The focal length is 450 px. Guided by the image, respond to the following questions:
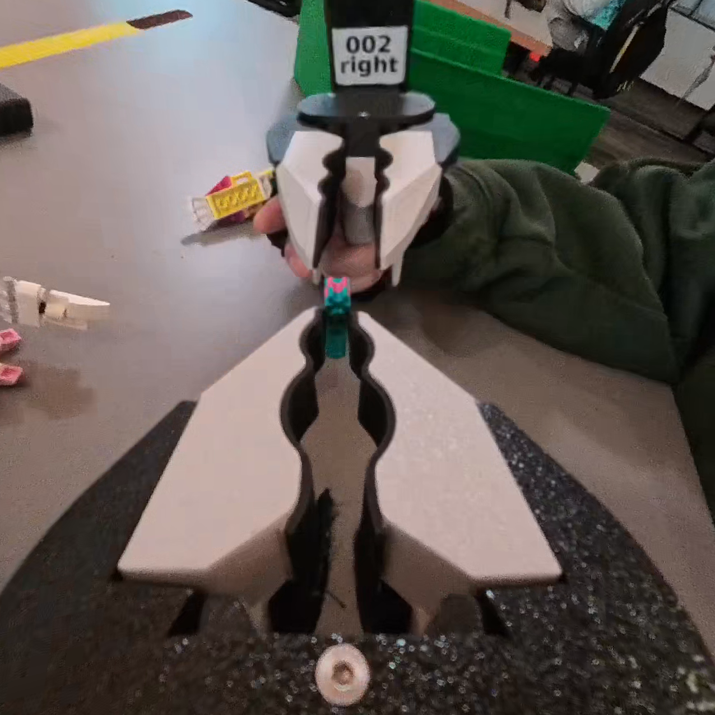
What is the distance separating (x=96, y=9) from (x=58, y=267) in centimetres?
40.5

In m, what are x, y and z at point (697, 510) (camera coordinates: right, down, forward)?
(0.210, 0.095, 0.291)

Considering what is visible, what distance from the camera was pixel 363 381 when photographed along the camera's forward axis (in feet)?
0.341

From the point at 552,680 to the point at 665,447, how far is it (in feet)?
1.084

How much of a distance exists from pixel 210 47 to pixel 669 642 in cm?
62.1

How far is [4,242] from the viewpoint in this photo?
235 millimetres

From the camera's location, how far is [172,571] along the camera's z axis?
6.2 cm

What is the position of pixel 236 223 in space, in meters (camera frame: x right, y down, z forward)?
(-0.088, -0.095, 0.316)

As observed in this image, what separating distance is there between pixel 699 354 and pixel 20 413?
17.44 inches

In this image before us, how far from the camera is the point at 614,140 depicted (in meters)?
3.670

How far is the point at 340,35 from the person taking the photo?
9.40 inches

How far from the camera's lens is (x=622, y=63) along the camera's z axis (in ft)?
9.251

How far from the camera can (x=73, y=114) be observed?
0.332 meters

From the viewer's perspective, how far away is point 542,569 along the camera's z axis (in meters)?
0.066

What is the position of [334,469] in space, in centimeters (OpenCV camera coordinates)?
(-1.3, 5.5, 21.9)

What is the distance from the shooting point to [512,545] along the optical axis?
0.069 meters
